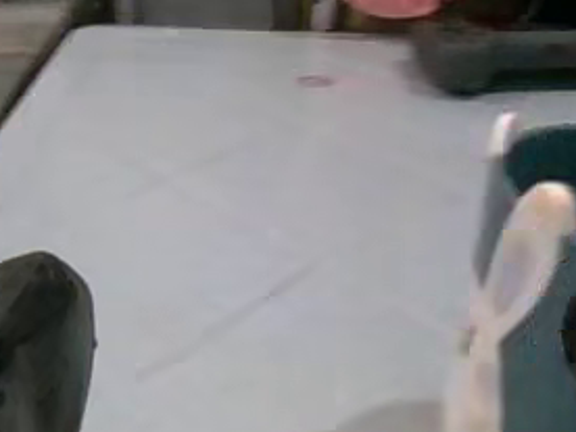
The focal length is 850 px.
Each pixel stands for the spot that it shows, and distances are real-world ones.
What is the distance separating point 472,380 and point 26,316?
0.451 feet

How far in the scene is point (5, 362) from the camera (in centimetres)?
7.2

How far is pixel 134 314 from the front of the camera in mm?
300

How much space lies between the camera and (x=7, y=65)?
22.13 inches

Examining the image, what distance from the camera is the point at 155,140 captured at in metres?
0.454

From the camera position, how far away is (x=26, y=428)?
7.5cm

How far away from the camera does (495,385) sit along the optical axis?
18.5 cm

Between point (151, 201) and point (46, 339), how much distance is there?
30.7 centimetres

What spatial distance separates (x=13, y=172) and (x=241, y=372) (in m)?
0.195

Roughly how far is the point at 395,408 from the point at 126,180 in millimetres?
200

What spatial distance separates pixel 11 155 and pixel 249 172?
0.122 m

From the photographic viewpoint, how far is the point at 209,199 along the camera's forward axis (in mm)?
391

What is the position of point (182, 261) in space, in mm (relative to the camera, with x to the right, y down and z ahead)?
(-43, 18, 337)

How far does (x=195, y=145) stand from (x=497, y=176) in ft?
0.918

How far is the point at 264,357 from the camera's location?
27.9 cm

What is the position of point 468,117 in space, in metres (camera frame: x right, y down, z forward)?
(0.108, -0.060, 0.518)

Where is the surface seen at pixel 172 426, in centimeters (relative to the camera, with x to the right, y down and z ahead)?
(-3.5, 6.2, 24.6)

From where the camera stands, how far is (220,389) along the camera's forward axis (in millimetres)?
263
